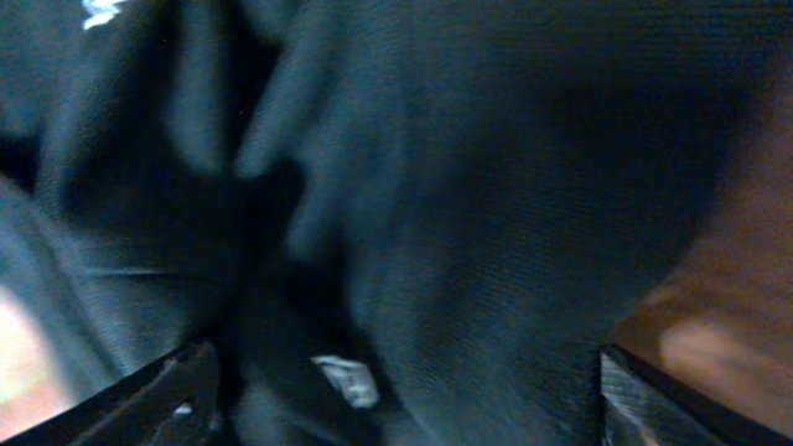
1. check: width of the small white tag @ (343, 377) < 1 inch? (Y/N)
Y
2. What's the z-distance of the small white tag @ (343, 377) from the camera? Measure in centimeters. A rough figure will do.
Approximately 11 centimeters.
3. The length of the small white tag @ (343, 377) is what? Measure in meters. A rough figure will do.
Estimated 0.02 meters.
